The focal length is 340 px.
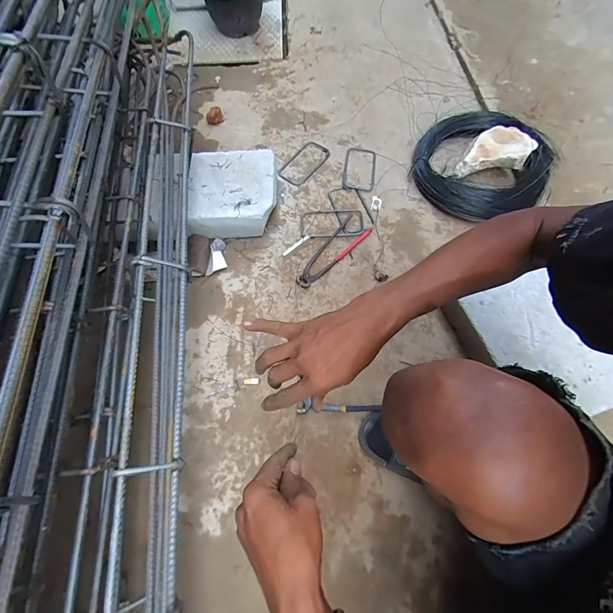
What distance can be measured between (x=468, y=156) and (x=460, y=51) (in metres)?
0.567

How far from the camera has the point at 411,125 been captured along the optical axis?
33.58 inches

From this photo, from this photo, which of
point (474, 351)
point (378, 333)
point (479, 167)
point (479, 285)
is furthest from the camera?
point (479, 167)

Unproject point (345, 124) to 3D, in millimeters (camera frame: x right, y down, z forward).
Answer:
(106, -496, 917)

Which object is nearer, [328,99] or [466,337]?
[466,337]

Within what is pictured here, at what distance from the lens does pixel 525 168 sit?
30.88 inches

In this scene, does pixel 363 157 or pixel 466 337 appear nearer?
pixel 466 337

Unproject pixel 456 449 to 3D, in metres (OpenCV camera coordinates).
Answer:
(0.090, 0.086, 0.202)

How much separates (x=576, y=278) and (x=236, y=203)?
597 millimetres

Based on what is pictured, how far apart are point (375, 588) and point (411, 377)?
45.6 cm

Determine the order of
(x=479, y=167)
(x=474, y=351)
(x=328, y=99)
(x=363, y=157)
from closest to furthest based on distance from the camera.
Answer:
(x=474, y=351)
(x=479, y=167)
(x=363, y=157)
(x=328, y=99)

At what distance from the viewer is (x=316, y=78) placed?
1004 millimetres

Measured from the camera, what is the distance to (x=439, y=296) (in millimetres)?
359

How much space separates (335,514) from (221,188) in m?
0.669

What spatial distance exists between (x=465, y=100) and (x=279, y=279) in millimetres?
699

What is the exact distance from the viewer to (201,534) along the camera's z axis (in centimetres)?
54.0

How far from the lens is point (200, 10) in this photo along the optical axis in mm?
1084

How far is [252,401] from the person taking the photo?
24.54 inches

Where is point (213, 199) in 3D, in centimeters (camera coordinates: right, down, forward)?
(-20.0, -23.0, 72.4)

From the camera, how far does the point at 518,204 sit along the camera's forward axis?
71.6 cm

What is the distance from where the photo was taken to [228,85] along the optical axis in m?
1.013

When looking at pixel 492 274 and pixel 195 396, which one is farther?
pixel 195 396

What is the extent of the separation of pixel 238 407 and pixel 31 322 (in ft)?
1.315
